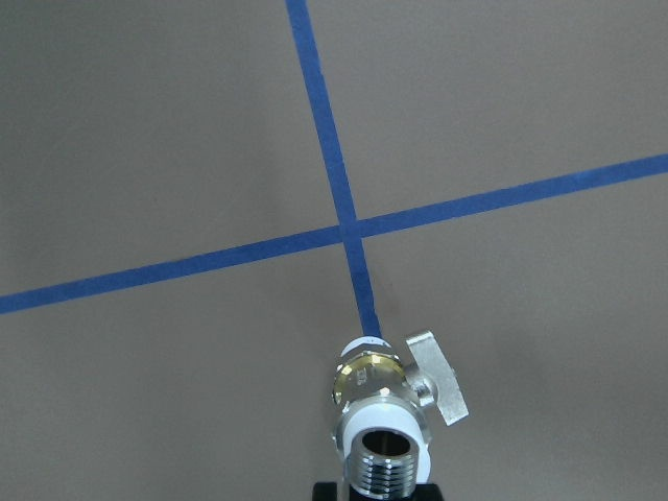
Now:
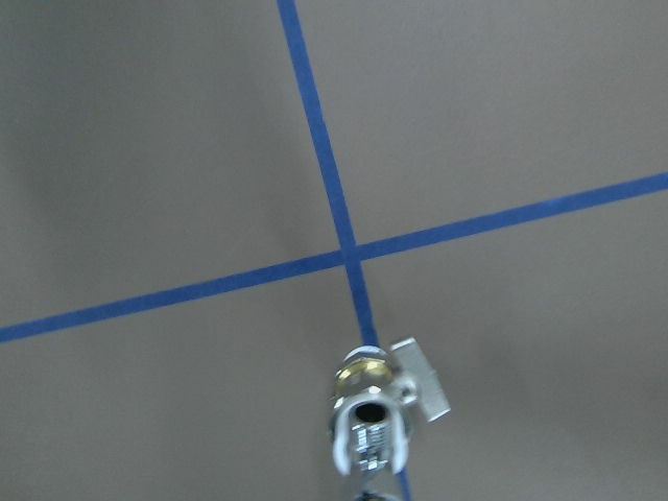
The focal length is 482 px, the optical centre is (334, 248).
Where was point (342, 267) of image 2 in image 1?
[341, 245]
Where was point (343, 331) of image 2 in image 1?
[341, 319]
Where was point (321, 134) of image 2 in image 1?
[320, 88]
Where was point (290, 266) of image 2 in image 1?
[280, 243]
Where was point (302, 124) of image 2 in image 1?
[297, 77]
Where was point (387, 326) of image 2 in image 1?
[391, 313]
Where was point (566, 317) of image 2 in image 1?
[589, 305]
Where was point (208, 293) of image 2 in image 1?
[184, 273]
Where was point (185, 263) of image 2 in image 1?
[157, 238]
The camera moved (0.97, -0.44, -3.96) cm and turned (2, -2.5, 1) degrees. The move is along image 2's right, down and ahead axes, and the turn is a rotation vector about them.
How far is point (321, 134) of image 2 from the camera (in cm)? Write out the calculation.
Match in image 1: (320, 88)
Lens distortion: small
Without the rotation = (320, 88) rotated by (-2, 2.5, -1) degrees = (338, 107)
Disparity in y = 107 - 134 = -27 px
Pixels from centre = 107 - 248 = -141 px
Depth = (focal length * move down - pixels from centre * move ahead) / disparity = (482 * (-0.44) - (-141) * (-3.96)) / (-27) = (-212.08 - 558.36) / (-27) = -770.44 / (-27) = 28.5 cm
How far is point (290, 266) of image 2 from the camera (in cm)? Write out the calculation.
Match in image 1: (280, 243)
Lens distortion: small
Without the rotation = (280, 243) rotated by (-2, 2.5, -1) degrees = (301, 261)
Disparity in x = 301 - 290 = 11 px
Pixels from centre = 301 - 334 = -33 px
Depth = (focal length * move right - pixels from centre * move ahead) / disparity = (482 * 0.97 - (-33) * (-3.96)) / 11 = (467.54 - 130.68) / 11 = 336.86 / 11 = 30.6 cm
